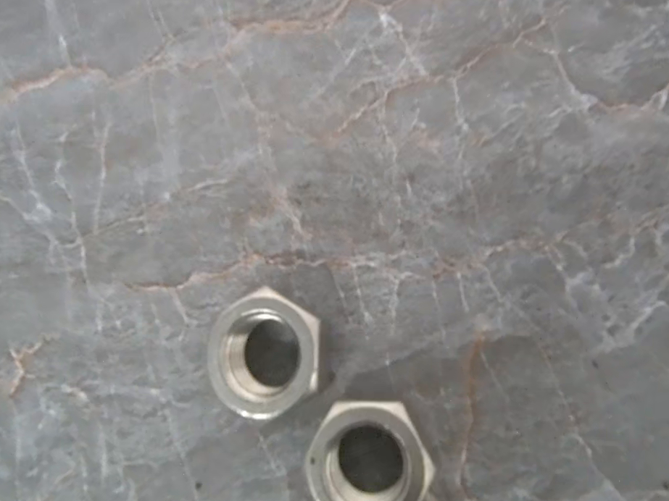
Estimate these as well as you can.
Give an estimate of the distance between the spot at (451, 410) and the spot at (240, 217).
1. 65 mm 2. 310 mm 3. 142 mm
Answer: 1
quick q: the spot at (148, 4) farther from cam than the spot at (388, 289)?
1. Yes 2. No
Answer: 1
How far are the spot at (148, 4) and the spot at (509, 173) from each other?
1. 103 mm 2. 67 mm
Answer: 1
